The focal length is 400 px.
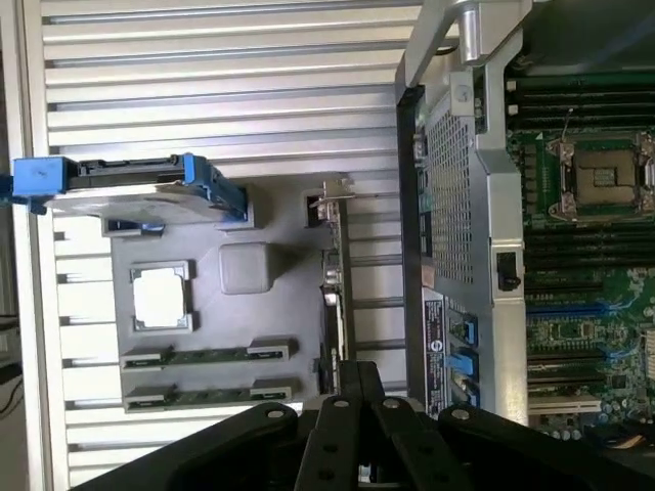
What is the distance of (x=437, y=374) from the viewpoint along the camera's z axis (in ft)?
1.169

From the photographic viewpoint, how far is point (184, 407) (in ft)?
1.178

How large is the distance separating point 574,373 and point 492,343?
0.689 ft

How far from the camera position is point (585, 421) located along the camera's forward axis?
1.153ft

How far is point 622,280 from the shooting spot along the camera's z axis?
1.162 ft

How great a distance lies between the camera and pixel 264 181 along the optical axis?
36.8 cm

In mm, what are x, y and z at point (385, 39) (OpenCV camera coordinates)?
(55, -197, 374)

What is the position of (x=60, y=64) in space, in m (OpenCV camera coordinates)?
(-0.251, -0.175, 0.376)

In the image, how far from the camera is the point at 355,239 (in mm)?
376

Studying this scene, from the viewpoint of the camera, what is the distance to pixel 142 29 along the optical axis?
375 millimetres

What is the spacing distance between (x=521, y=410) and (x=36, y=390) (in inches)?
16.22

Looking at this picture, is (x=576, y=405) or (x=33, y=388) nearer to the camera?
(x=576, y=405)

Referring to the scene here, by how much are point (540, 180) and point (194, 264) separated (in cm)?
31.7

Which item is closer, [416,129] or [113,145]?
[416,129]

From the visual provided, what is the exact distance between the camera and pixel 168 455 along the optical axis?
82mm

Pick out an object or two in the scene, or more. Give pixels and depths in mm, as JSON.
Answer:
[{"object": "square silver processor", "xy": [162, 299], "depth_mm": 352}, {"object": "grey holder", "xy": [275, 219], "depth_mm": 365}, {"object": "upright expansion card", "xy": [334, 285], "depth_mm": 298}, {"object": "blue-railed hard drive", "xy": [134, 189], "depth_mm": 220}]

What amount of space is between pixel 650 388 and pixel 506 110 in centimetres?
27.8
